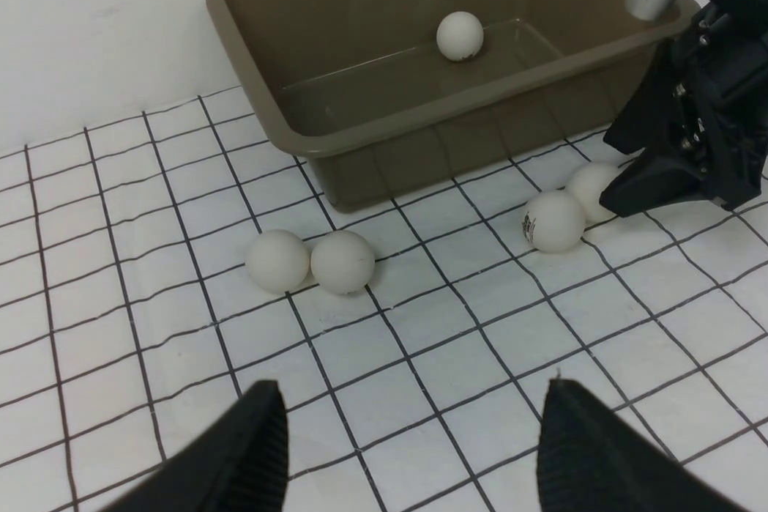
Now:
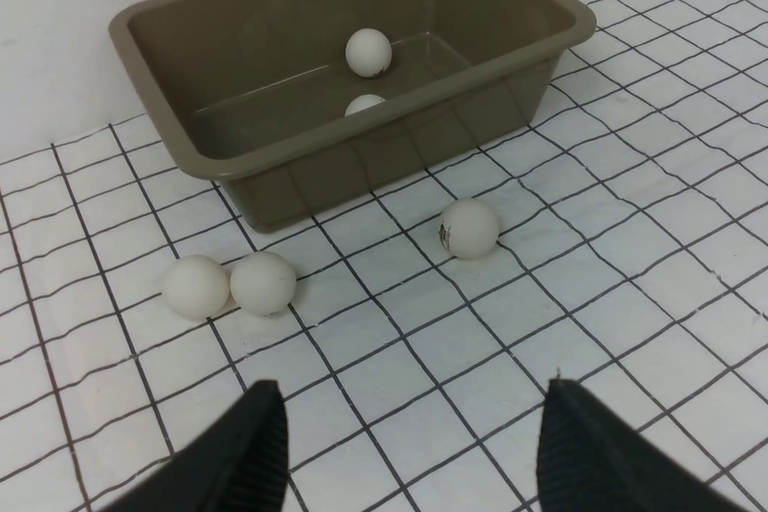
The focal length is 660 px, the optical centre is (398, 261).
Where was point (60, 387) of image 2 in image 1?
[143, 348]
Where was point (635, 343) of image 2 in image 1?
[722, 353]
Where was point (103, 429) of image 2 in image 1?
[182, 392]
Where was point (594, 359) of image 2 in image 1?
[678, 365]
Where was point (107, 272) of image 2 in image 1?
[192, 240]
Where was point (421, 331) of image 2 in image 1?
[497, 322]
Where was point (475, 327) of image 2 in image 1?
[554, 322]
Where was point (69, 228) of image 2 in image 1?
[157, 195]
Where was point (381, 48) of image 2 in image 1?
[472, 32]
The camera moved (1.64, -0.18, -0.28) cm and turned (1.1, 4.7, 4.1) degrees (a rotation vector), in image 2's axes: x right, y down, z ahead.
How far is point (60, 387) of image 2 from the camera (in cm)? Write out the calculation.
Match in image 1: (143, 348)
Lens distortion: small
Corrected for the turn = (143, 348) rotated by (-1.1, -4.7, -4.1) degrees = (85, 385)
Shift in x = 85 - 60 = 25 px
Pixels from centre = 85 - 398 = -313 px
Depth = (focal length * move right - pixels from centre * move ahead) / shift = (660 * 1.64 - (-313) * (-0.28)) / 25 = (1082.4 - 87.64) / 25 = 994.76 / 25 = 39.8 cm
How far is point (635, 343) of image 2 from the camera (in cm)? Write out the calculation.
Match in image 1: (722, 353)
Lens distortion: small
Corrected for the turn = (722, 353) rotated by (-1.1, -4.7, -4.1) degrees = (664, 342)
Shift in x = 664 - 635 = 29 px
Pixels from centre = 664 - 398 = 266 px
Depth = (focal length * move right - pixels from centre * move ahead) / shift = (660 * 1.64 - 266 * (-0.28)) / 29 = (1082.4 - (-74.48)) / 29 = 1156.88 / 29 = 39.9 cm
